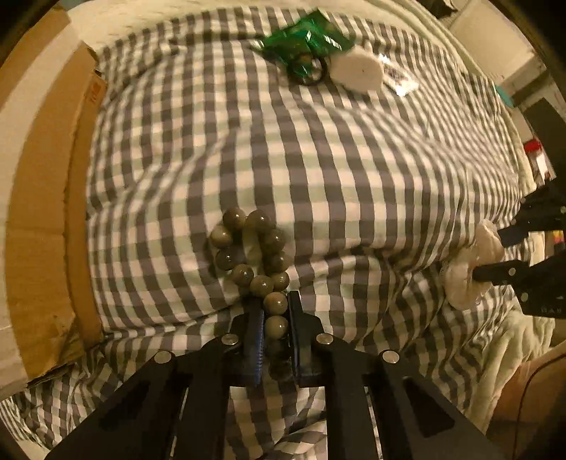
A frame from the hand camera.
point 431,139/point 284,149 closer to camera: point 284,149
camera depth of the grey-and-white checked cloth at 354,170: 124 millimeters
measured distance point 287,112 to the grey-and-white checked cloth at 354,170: 68 millimeters
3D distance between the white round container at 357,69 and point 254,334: 219 millimeters
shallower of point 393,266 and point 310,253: point 310,253
